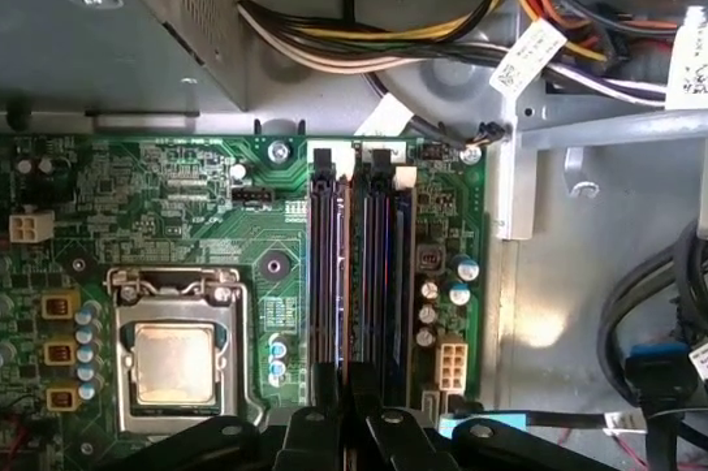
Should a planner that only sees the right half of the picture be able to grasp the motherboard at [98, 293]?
no
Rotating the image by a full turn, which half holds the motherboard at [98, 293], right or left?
left
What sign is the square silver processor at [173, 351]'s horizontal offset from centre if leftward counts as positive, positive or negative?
positive
